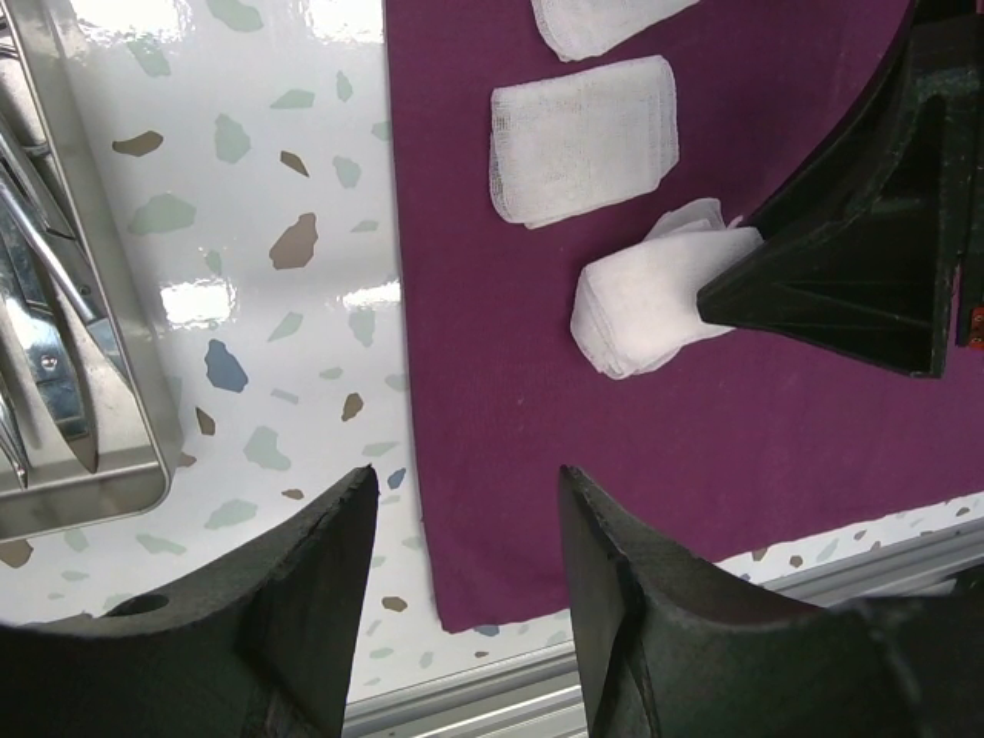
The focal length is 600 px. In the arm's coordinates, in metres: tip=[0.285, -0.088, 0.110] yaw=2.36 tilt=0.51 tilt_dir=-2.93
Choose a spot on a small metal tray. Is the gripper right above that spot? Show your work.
Small metal tray: pixel (42, 116)
Going straight down, the gripper lands at: (403, 339)
Offset right in the picture ≈ -0.092 m
Offset up in the picture ≈ 0.080 m
Picture right, in the arm's axes = (cos(yaw), sin(yaw)) = (cos(2.36), sin(2.36)) = (-0.710, 0.704)
Picture up, in the arm's axes = (-sin(yaw), cos(yaw)) = (-0.704, -0.710)
Move = offset right × picture right + offset up × picture up = -0.092 × (-0.710, 0.704) + 0.080 × (-0.704, -0.710) = (0.009, -0.122) m
Target = tip + move = (0.285, -0.088) + (0.009, -0.122) = (0.294, -0.210) m
Length of the move = √(0.009² + (-0.122)²) = 0.122 m
Lined up (within 0.02 m)? 0.122 ≥ 0.02, so no
